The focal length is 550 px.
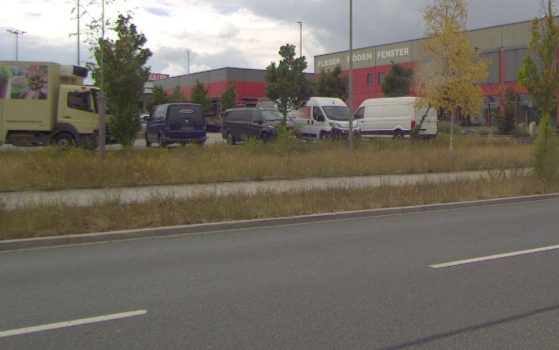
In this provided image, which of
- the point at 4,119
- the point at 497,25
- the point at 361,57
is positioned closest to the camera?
the point at 4,119

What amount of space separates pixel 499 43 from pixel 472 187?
49.0m

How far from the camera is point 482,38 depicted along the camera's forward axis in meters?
56.7

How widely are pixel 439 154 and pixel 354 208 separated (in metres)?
11.8

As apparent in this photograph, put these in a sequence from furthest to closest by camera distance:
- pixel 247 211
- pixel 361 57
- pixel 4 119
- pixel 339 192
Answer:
pixel 361 57, pixel 4 119, pixel 339 192, pixel 247 211

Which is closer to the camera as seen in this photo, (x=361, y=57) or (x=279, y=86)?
(x=279, y=86)

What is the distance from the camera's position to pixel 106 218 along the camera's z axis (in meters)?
8.77

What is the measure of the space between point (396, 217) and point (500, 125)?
30574 mm

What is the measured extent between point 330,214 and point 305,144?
14334 mm

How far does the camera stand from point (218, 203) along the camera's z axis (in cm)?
963

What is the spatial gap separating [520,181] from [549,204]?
6.40 feet

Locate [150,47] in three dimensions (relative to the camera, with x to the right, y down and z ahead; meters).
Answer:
(-4.82, -4.69, 21.59)

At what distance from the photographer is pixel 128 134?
22207 millimetres

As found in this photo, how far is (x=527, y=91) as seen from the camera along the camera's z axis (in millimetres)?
14327

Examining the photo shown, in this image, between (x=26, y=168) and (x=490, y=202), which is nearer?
(x=490, y=202)

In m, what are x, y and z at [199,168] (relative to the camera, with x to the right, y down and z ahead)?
(-2.26, -0.20, 16.49)

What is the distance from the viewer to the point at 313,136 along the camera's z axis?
87.0 feet

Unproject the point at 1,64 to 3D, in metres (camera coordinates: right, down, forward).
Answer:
(-10.31, -4.06, 22.38)

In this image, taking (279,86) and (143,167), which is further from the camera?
(279,86)

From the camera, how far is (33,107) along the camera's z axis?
2240 cm

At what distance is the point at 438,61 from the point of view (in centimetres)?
2145

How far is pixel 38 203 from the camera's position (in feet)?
33.7

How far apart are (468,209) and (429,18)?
1304 centimetres
